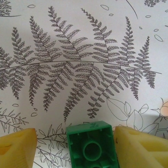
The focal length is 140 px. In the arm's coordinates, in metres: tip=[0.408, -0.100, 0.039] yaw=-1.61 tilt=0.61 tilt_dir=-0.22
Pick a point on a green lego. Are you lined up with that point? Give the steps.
Green lego: pixel (92, 147)
Going straight down, the gripper lands at: (75, 133)
Offset right in the picture: about 0.012 m
Offset up in the picture: about -0.012 m
Picture right, in the arm's axes = (cos(yaw), sin(yaw)) = (cos(-1.61), sin(-1.61)) = (-0.039, -0.999)
Picture up, in the arm's axes = (-sin(yaw), cos(yaw)) = (0.999, -0.039)
Move = offset right * picture right + offset up * picture up = 0.012 * (-0.039, -0.999) + (-0.012) * (0.999, -0.039) = (-0.012, -0.012) m
New position = tip + move = (0.408, -0.100) + (-0.012, -0.012) = (0.396, -0.112) m
Length of the move = sqrt((-0.012)^2 + (-0.012)^2) = 0.017 m
Lined up (within 0.02 m)? 0.017 < 0.02, so yes
